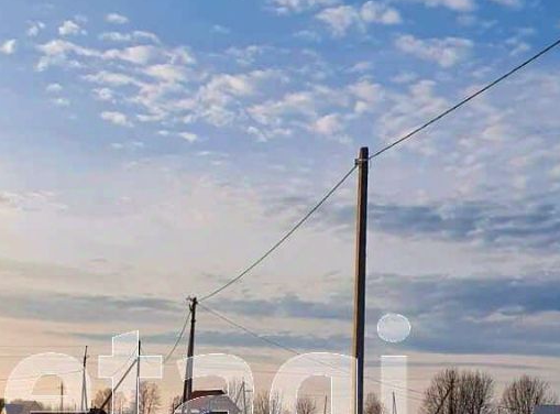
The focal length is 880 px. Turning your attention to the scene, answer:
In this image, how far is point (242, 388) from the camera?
43991mm

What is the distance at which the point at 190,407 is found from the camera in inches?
1454

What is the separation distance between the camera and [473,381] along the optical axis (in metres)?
73.5

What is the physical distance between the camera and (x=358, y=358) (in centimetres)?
1582

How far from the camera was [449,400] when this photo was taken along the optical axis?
64351 millimetres

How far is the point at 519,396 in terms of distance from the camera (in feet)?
219
